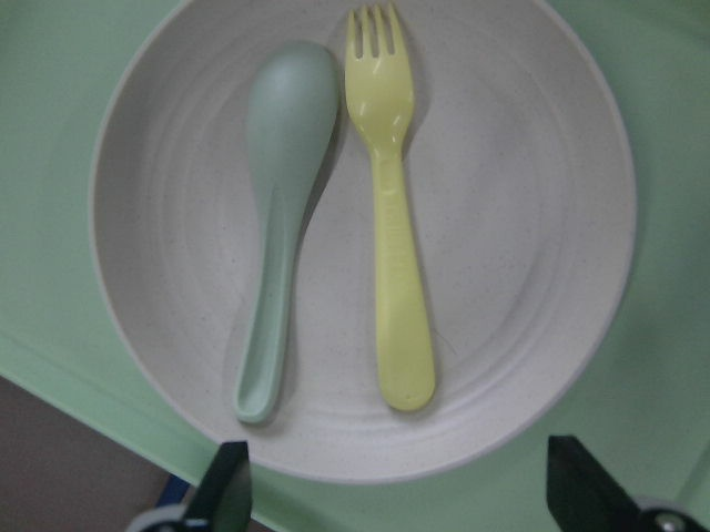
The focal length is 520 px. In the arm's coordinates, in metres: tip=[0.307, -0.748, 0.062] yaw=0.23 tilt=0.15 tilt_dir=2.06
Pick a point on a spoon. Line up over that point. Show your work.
Spoon: pixel (294, 96)
Spot straight below the gripper: (392, 416)
Error right in the picture ≈ -0.035 m
Error up in the picture ≈ 0.124 m
Picture right, in the arm's axes = (cos(yaw), sin(yaw)) = (cos(0.23), sin(0.23)) = (0.974, 0.228)
Picture up, in the arm's axes = (-sin(yaw), cos(yaw)) = (-0.228, 0.974)
Move = error right × picture right + error up × picture up = -0.035 × (0.974, 0.228) + 0.124 × (-0.228, 0.974) = (-0.062, 0.113) m
Target = tip + move = (0.307, -0.748) + (-0.062, 0.113) = (0.245, -0.635) m
Distance to move = √((-0.062)² + 0.113²) = 0.129 m
Already lined up (within 0.02 m)? 0.129 ≥ 0.02, so no
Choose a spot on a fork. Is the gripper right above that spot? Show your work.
Fork: pixel (378, 74)
Spot straight below the gripper: (392, 416)
Error right in the picture ≈ -0.002 m
Error up in the picture ≈ 0.132 m
Picture right, in the arm's axes = (cos(yaw), sin(yaw)) = (cos(0.23), sin(0.23)) = (0.974, 0.228)
Picture up, in the arm's axes = (-sin(yaw), cos(yaw)) = (-0.228, 0.974)
Move = error right × picture right + error up × picture up = -0.002 × (0.974, 0.228) + 0.132 × (-0.228, 0.974) = (-0.032, 0.128) m
Target = tip + move = (0.307, -0.748) + (-0.032, 0.128) = (0.275, -0.620) m
Distance to move = √((-0.032)² + 0.128²) = 0.132 m
Lined up (within 0.02 m)? 0.132 ≥ 0.02, so no
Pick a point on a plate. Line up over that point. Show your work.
Plate: pixel (518, 169)
Spot straight below the gripper: (392, 416)
Error right in the picture ≈ 0.053 m
Error up in the picture ≈ 0.098 m
Picture right, in the arm's axes = (cos(yaw), sin(yaw)) = (cos(0.23), sin(0.23)) = (0.974, 0.228)
Picture up, in the arm's axes = (-sin(yaw), cos(yaw)) = (-0.228, 0.974)
Move = error right × picture right + error up × picture up = 0.053 × (0.974, 0.228) + 0.098 × (-0.228, 0.974) = (0.029, 0.108) m
Target = tip + move = (0.307, -0.748) + (0.029, 0.108) = (0.336, -0.640) m
Distance to move = √(0.029² + 0.108²) = 0.112 m
Already lined up (within 0.02 m)? 0.112 ≥ 0.02, so no
